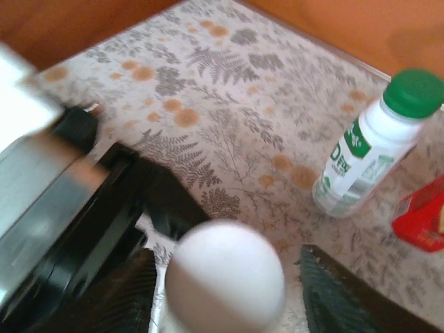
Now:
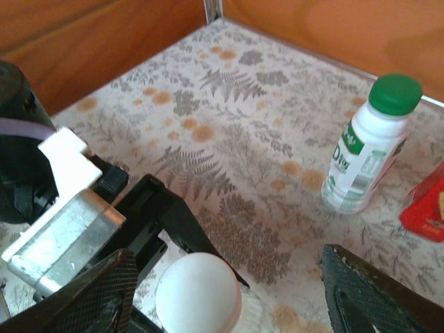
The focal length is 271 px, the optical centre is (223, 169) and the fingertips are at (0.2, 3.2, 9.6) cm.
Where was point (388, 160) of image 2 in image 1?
[394, 167]
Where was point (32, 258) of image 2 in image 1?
out of view
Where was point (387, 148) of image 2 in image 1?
[396, 154]
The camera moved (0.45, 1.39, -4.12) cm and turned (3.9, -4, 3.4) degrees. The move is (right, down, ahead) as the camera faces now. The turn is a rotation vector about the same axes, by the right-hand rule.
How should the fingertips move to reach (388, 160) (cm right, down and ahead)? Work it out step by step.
Same point in image 1: (394, 167)
Lens distortion: small
Corrected for the turn = (394, 167) rotated by (-3.9, 4, -3.4) degrees = (422, 175)
Parallax in x = 422 − 388 = 34 px
Pixels from centre = 422 − 223 = 199 px
Depth = (focal length × move right − pixels from centre × move ahead) / parallax = (271 × 0.45 − 199 × (-4.12)) / 34 = (121.95 − (-819.88)) / 34 = 941.83 / 34 = 27.7 cm
Right of the camera ≈ 17.1 cm
Down from the camera ≈ -0.9 cm
Offset = (right, down, depth) − fingertips = (17.1, -0.9, 27.7) − (0.2, 3.2, 9.6) = (16.9, -4.1, 18.1) cm
Between the fingers? no
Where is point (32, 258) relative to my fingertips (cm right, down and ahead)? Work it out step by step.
Same point in image 1: out of view, so can't triangulate
Depth ≈ 10.2 cm
Right of the camera = (x − centre x) × depth / focal length = (32 − 223) × 10.2 / 271 = -7.2 cm
Down from the camera = (y − centre y) × depth / focal length = (258 − 169) × 10.2 / 271 = 3.3 cm
Offset = (right, down, depth) − fingertips = (-7.2, 3.3, 10.2) − (0.2, 3.2, 9.6) = (-7.4, 0.1, 0.6) cm
Between the fingers? no
